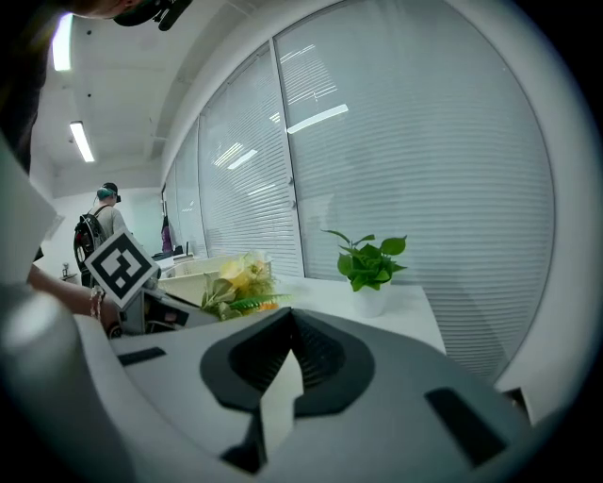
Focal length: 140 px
depth excess of point <216, 250> over point <421, 277>: 30.0 inches
point <239, 121> distance from lens: 29.5 inches
Euclidean point <398, 289>–point <362, 131>: 21.9 inches
depth to point <398, 289>: 15.6 inches
viewer distance to point <321, 310>: 14.3 inches
measured depth of point <383, 179>: 16.3 inches
camera-to-point <362, 131> distance: 16.3 inches
point <321, 310>–point <239, 121> distance: 45.1 inches
